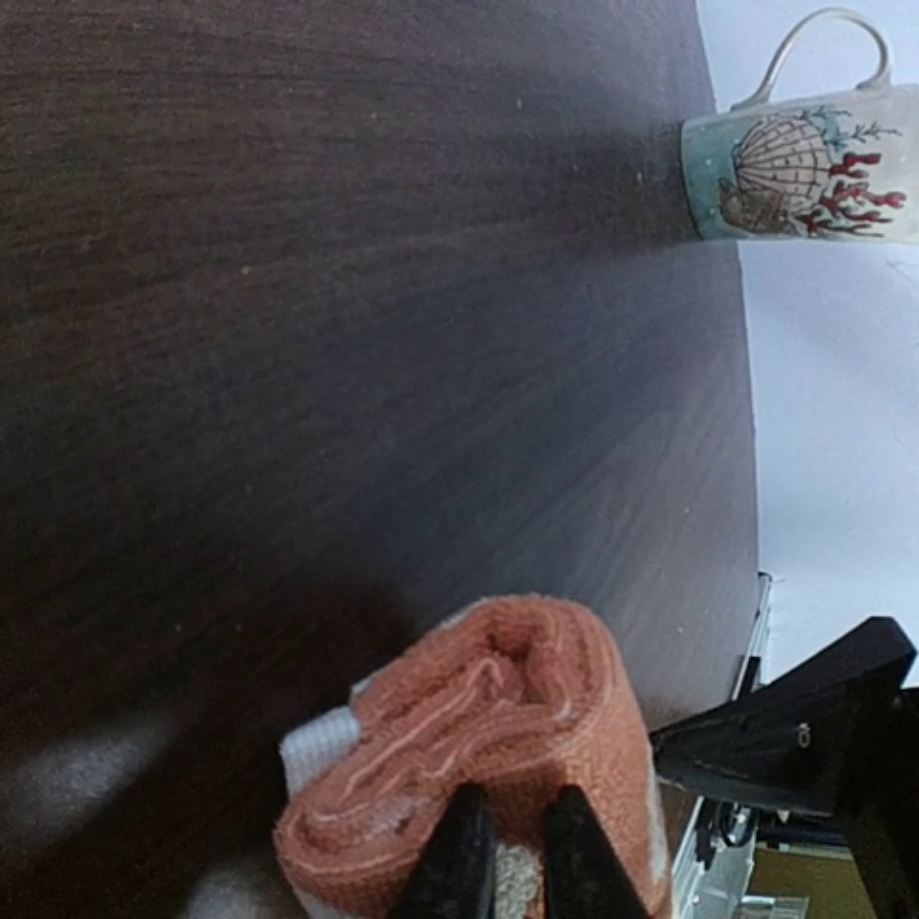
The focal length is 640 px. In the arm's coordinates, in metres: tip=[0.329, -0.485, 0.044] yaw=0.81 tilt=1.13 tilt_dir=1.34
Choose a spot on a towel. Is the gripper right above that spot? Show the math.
Towel: at (510, 699)
Where the gripper would land: (518, 812)
Gap right in the image: about 0.006 m
Gap up in the image: about 0.017 m
Image right, in the arm's axes = (cos(yaw), sin(yaw)) = (cos(0.81), sin(0.81)) = (0.689, 0.724)
Image up, in the arm's axes = (-sin(yaw), cos(yaw)) = (-0.724, 0.689)
Move = gap right * image right + gap up * image up = 0.006 * (0.689, 0.724) + 0.017 * (-0.724, 0.689) = (-0.008, 0.016) m
Goal = tip + move = (0.329, -0.485) + (-0.008, 0.016) = (0.321, -0.469) m
Length of the move = sqrt((-0.008)^2 + 0.016^2) = 0.018 m
Lined up (within 0.02 m)? 0.018 < 0.02, so yes
